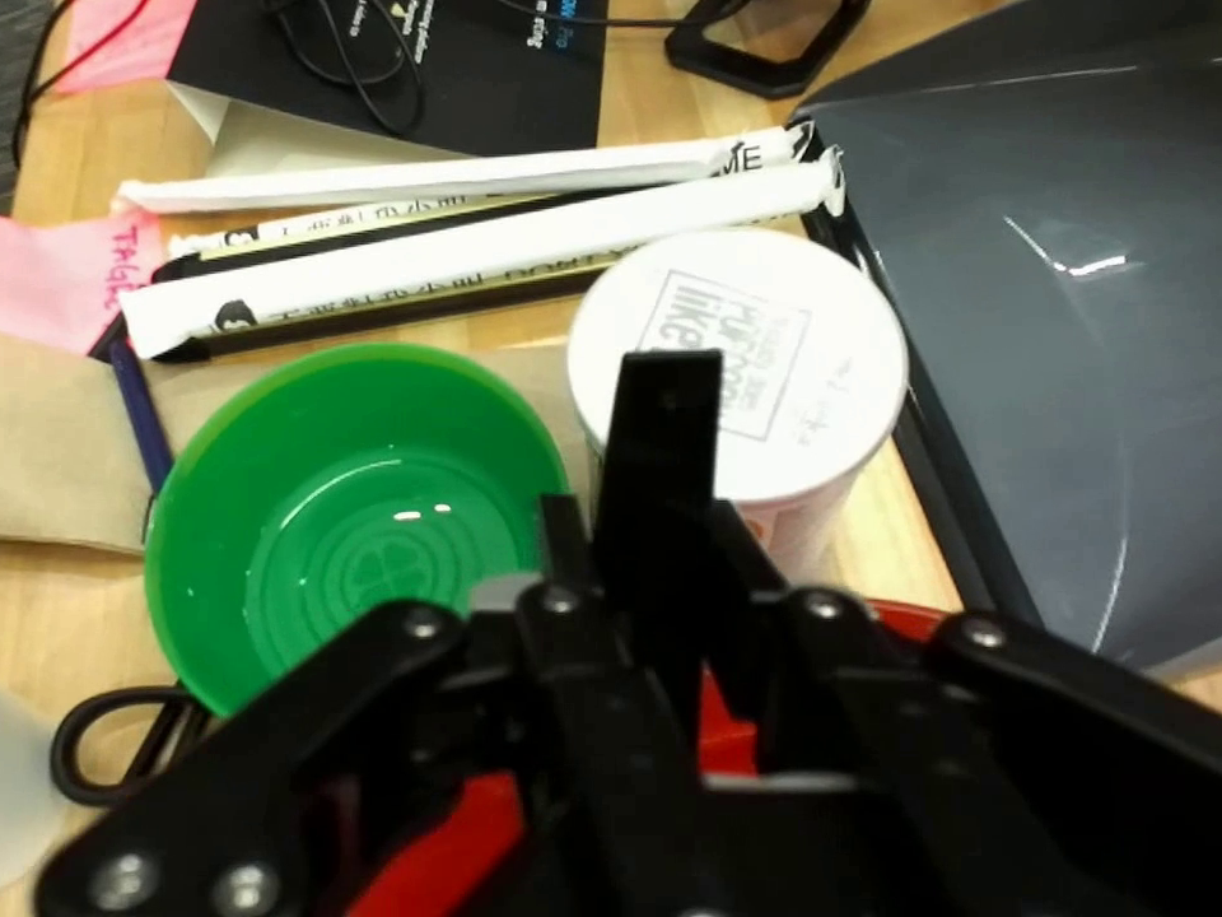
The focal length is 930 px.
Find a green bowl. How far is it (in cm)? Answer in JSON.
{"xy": [362, 475], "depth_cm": 30.8}
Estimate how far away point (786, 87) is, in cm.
37.6
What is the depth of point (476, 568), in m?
0.293
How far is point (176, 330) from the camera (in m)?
0.339
